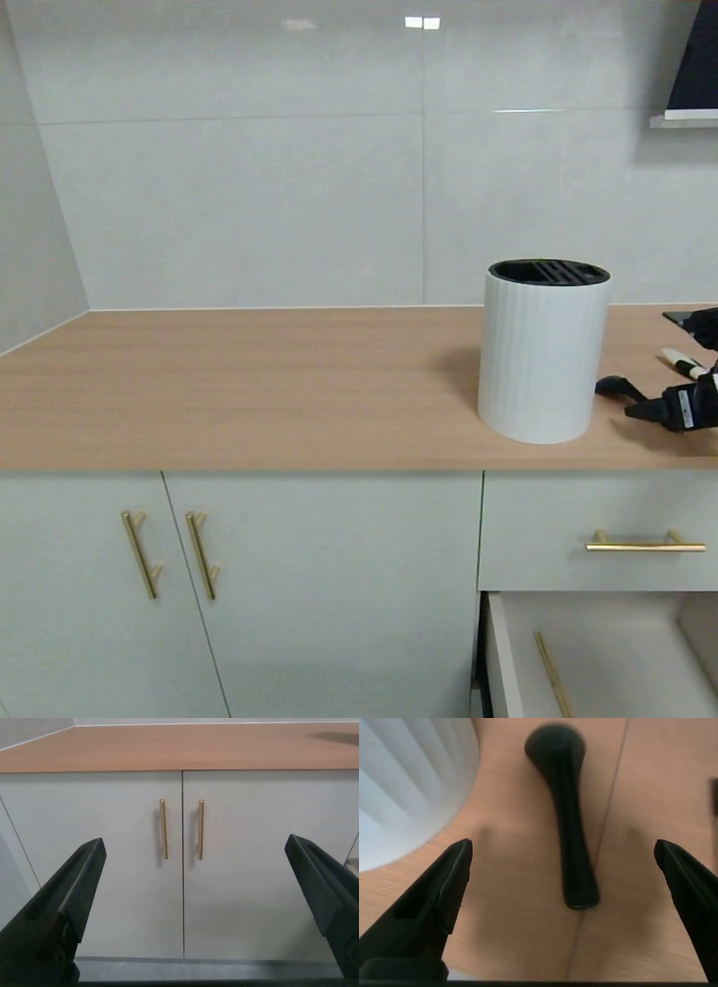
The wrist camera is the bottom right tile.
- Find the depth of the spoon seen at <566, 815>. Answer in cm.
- 18.5 cm.
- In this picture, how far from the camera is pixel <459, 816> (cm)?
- 20.0 cm.
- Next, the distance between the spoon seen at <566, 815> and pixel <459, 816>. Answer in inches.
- 3.4 in.
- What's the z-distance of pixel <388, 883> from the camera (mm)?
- 182 mm.
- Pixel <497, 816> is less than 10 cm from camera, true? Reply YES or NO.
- NO.
